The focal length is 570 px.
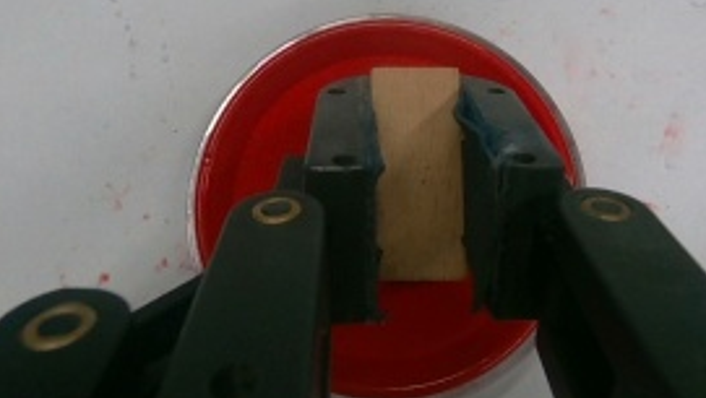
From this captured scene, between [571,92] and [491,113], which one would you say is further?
[571,92]

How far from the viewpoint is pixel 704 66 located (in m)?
0.123

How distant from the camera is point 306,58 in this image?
116 millimetres

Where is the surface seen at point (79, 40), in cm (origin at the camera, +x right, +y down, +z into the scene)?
(-6.5, -3.8, 13.4)

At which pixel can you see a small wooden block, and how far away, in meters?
(418, 170), 0.101 meters

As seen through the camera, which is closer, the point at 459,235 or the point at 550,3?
the point at 459,235

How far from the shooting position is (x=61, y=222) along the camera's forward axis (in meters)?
0.129

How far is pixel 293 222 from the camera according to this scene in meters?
0.076

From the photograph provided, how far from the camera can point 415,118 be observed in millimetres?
101

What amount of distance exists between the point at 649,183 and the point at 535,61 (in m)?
0.037

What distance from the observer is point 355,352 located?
10.8 centimetres

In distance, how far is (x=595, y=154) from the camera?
0.402ft

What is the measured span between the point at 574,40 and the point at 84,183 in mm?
116

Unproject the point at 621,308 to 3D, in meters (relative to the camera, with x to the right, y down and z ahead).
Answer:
(0.029, 0.012, 0.060)

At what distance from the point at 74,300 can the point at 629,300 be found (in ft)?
0.204

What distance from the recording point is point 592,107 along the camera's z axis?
4.88 inches
